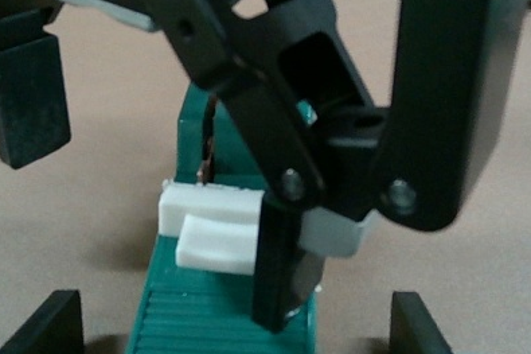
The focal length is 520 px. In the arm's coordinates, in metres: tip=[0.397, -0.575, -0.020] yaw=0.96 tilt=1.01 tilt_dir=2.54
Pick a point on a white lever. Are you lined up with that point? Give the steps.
White lever: pixel (217, 228)
Spot straight below the gripper: (234, 322)
Offset right in the image ≈ 0.000 m
Offset up in the image ≈ -0.010 m (measured in the arm's xy plane; from this camera angle, the point appears above the landing spot)
Image right, in the arm's axes = (cos(yaw), sin(yaw)) = (cos(0.96), sin(0.96)) = (0.574, 0.819)
Image up, in the arm's axes = (-sin(yaw), cos(yaw)) = (-0.819, 0.574)
Move = offset right × image right + offset up × image up = 0.000 × (0.574, 0.819) + (-0.010) × (-0.819, 0.574) = (0.008, -0.006) m
New position = tip + move = (0.397, -0.575) + (0.008, -0.006) = (0.405, -0.581) m
Length of the move = √(0.008² + (-0.006)²) = 0.010 m
Lined up (within 0.02 m)? 0.010 < 0.02, so yes
